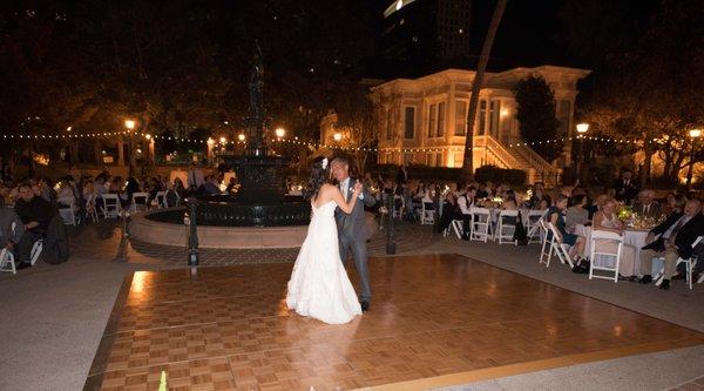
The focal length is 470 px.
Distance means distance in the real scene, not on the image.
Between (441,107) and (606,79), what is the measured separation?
33.2 feet

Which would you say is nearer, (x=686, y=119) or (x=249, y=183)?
(x=249, y=183)

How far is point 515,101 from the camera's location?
2942 centimetres

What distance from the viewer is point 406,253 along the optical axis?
34.0ft

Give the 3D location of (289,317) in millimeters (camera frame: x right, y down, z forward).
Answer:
(-795, 1546, 5984)

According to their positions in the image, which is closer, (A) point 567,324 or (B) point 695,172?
(A) point 567,324

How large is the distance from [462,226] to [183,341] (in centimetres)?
896

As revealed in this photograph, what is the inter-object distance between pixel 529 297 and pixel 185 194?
42.3 ft

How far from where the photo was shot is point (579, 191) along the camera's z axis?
37.5 feet

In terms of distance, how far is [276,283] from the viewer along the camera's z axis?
24.8 ft

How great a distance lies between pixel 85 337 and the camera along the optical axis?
5.26 meters

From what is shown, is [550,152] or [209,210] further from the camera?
[550,152]

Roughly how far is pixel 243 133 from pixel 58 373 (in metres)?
37.0

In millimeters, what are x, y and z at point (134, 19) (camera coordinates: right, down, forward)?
(-11580, -9364, 25125)

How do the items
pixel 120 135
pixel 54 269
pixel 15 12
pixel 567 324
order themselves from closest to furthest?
1. pixel 567 324
2. pixel 54 269
3. pixel 15 12
4. pixel 120 135

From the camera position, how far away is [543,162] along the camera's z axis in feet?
90.5

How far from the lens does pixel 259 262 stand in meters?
9.06

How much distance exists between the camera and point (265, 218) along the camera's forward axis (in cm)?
1178

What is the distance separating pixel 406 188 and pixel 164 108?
17.6 meters

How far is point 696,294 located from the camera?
762 centimetres

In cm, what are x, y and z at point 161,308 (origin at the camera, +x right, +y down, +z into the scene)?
(-254, 150, 629)

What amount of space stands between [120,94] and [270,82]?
9.79 metres

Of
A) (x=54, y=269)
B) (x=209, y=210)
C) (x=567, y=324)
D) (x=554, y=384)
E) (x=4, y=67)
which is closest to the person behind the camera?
(x=554, y=384)
